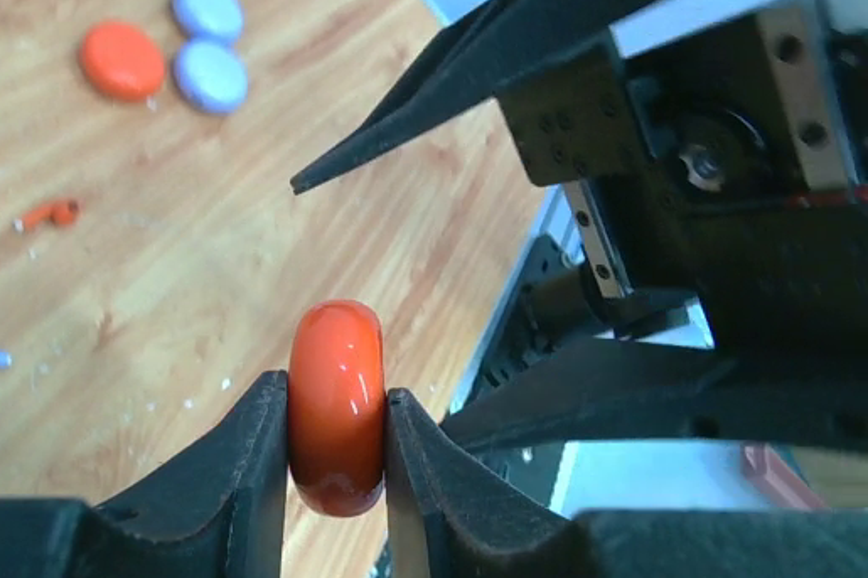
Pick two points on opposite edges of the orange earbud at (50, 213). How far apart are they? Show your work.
Real size ≈ 2.8 cm
Edge pixels: (20, 218), (78, 210)
Size in pixels = √((78 − 20)² + (218 − 210)²) = 59 px
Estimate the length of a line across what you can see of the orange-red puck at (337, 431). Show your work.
Real size ≈ 4.5 cm
Edge pixels: (337, 300), (337, 516)
Size in pixels = 516 − 300 = 216 px
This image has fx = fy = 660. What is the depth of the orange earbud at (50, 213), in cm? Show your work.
Distance from the camera = focal length × real size ÷ size in pixels = 660 × 2.8 ÷ 59 = 31.3 cm
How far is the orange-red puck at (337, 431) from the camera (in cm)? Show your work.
Distance from the camera = focal length × real size ÷ size in pixels = 660 × 4.5 ÷ 216 = 13.8 cm
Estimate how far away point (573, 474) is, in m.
0.535
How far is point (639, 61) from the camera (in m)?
0.178
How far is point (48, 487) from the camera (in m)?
0.291
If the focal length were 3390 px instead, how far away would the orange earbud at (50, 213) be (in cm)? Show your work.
Distance from the camera = focal length × real size ÷ size in pixels = 3390 × 2.8 ÷ 59 = 160.9 cm
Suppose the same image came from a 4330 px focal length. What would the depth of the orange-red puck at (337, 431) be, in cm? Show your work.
Distance from the camera = focal length × real size ÷ size in pixels = 4330 × 4.5 ÷ 216 = 90.2 cm
